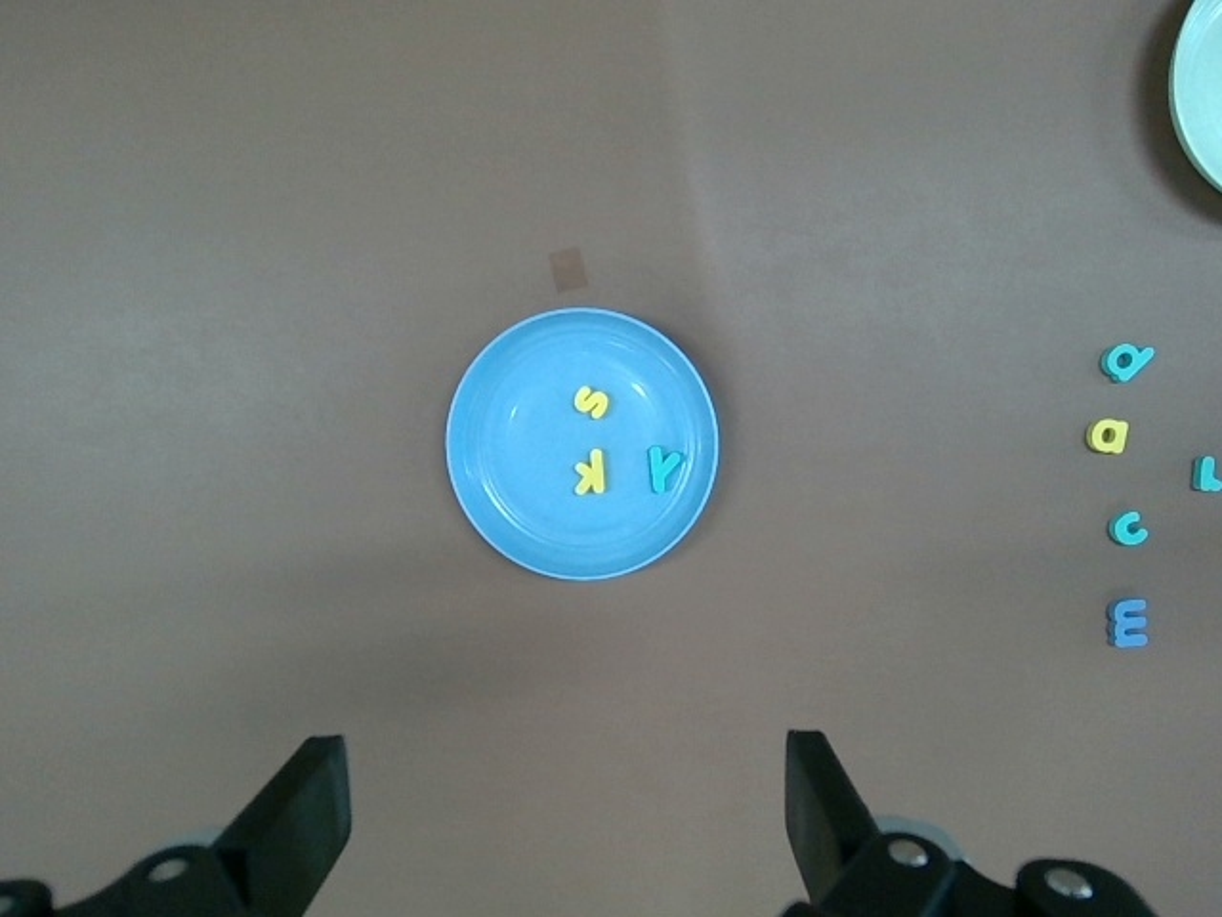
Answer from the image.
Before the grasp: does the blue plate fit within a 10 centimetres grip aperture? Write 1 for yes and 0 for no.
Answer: 0
